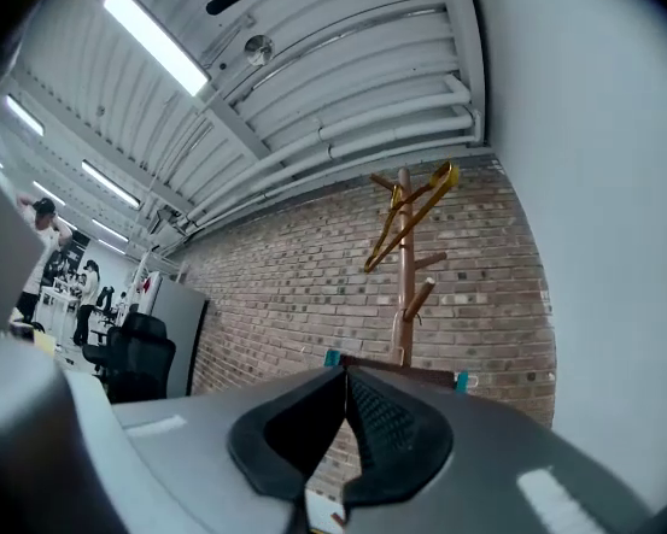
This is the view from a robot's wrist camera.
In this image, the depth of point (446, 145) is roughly 1.00m.
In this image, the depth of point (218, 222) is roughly 2.47m.
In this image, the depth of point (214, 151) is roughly 1.65m.
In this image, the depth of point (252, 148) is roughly 1.46m.
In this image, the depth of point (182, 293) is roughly 1.47m.
